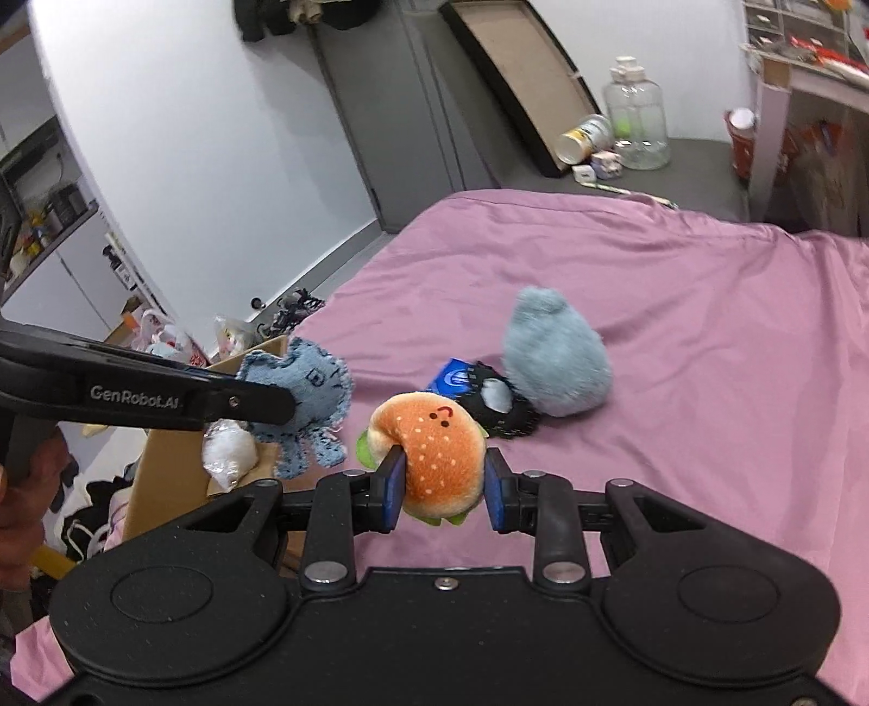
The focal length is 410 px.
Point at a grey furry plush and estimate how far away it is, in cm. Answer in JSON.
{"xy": [556, 361], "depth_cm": 27.3}
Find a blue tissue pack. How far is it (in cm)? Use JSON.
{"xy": [451, 383], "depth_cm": 34.3}
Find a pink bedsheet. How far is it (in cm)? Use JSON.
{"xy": [734, 332], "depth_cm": 30.2}
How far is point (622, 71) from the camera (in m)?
0.564
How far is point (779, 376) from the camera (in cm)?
25.3
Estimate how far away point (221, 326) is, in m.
1.190
